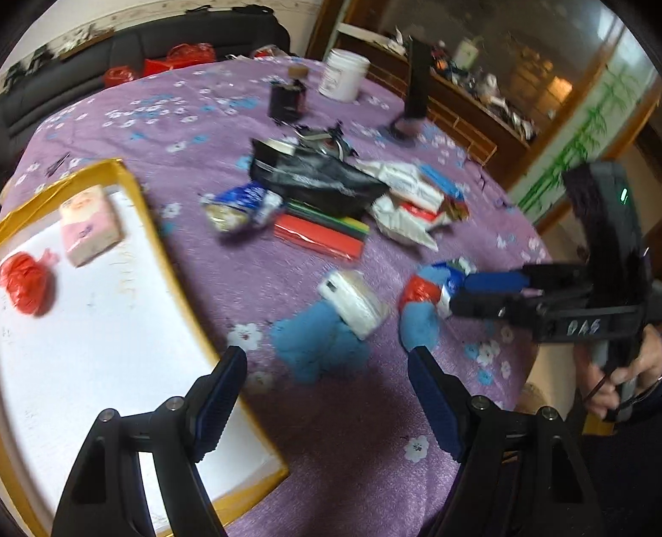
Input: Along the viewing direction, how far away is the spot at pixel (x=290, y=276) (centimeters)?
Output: around 22.4 centimetres
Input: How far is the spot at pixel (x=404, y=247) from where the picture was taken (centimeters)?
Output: around 28.6 centimetres
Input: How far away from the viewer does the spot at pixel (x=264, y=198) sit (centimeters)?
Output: around 23.3 centimetres
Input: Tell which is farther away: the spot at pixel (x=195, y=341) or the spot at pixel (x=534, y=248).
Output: the spot at pixel (x=534, y=248)
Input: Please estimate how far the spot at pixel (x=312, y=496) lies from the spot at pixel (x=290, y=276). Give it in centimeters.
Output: around 17.9 centimetres
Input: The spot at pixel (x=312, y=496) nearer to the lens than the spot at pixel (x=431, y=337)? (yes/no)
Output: yes
